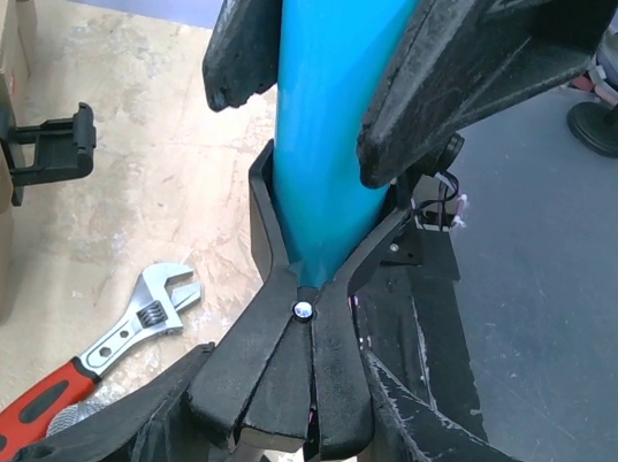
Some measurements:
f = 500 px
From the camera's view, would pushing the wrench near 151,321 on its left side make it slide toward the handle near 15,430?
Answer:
no
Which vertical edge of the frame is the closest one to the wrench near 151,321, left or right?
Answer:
left
